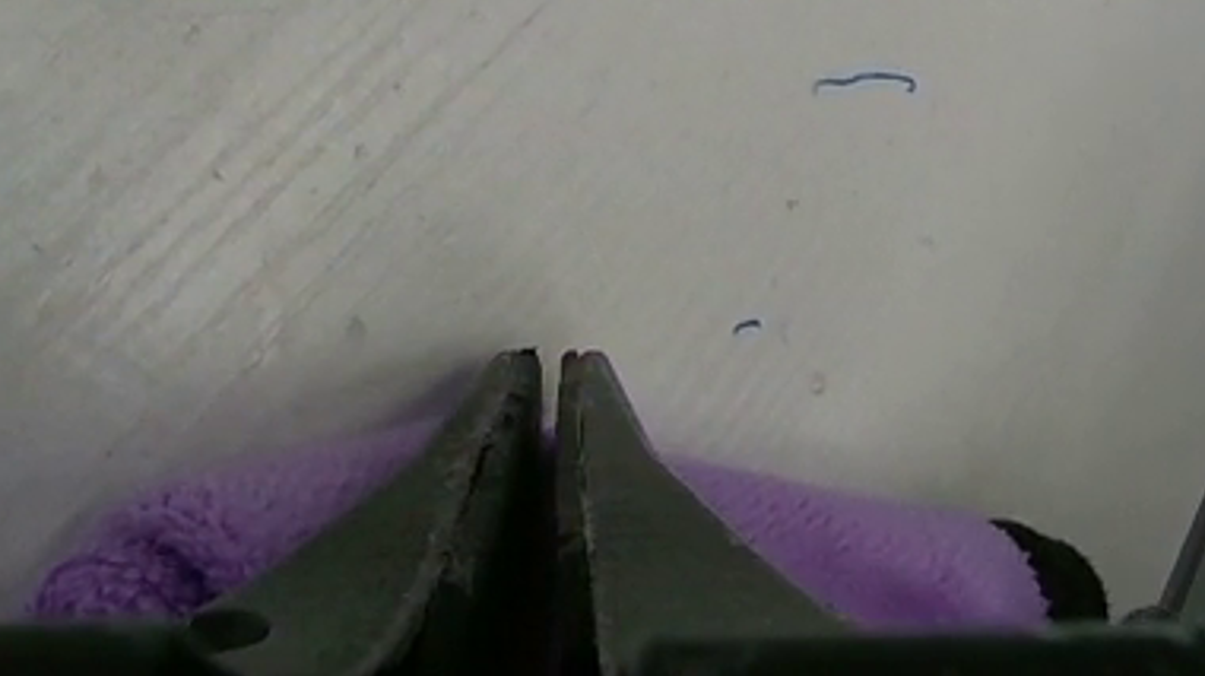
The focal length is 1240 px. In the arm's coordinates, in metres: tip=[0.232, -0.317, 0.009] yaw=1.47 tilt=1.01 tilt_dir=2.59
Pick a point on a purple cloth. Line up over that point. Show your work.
Purple cloth: pixel (889, 566)
Spot straight below the gripper: (521, 364)
Gap right in the image ≈ 0.046 m
Gap up in the image ≈ -0.029 m
Image right, in the arm's axes = (cos(yaw), sin(yaw)) = (cos(1.47), sin(1.47)) = (0.101, 0.995)
Image up, in the arm's axes = (-sin(yaw), cos(yaw)) = (-0.995, 0.101)
Move = gap right × image right + gap up × image up = 0.046 × (0.101, 0.995) + (-0.029) × (-0.995, 0.101) = (0.034, 0.043) m
Goal = tip + move = (0.232, -0.317) + (0.034, 0.043) = (0.266, -0.274) m
Length of the move = √(0.034² + 0.043²) = 0.055 m
Lined up to begin with (within 0.02 m)? 0.055 ≥ 0.02, so no
